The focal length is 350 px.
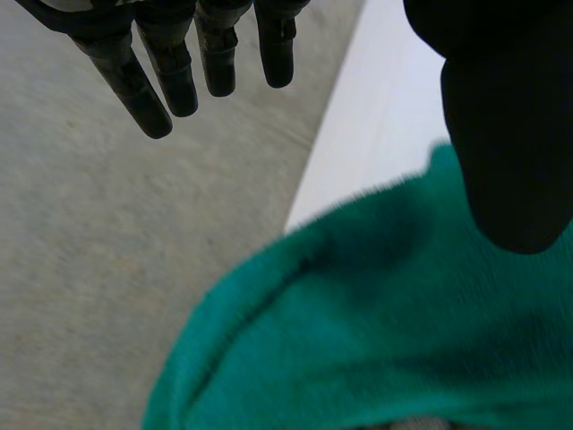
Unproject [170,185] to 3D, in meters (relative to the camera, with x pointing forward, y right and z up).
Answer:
(0.478, -0.159, 0.044)

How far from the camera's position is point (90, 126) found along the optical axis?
434 mm

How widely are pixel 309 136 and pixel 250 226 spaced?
0.180 m

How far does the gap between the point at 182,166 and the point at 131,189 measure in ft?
0.243

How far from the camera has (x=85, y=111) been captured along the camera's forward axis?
432mm

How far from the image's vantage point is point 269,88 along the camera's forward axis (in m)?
0.552

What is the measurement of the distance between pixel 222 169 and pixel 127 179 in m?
0.129

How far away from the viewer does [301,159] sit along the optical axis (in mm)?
572

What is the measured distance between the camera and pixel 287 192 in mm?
560

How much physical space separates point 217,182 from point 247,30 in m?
0.242

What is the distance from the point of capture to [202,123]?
0.502m

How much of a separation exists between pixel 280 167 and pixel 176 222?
0.182 meters

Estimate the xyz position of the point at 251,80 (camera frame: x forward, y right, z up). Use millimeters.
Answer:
(537, -55, 211)

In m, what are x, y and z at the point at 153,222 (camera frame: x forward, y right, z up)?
(0.466, -0.178, -0.006)

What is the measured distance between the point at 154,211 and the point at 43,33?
245 millimetres

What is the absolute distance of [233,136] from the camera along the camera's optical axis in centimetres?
52.3

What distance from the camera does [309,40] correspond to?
587mm

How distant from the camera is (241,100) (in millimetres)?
530
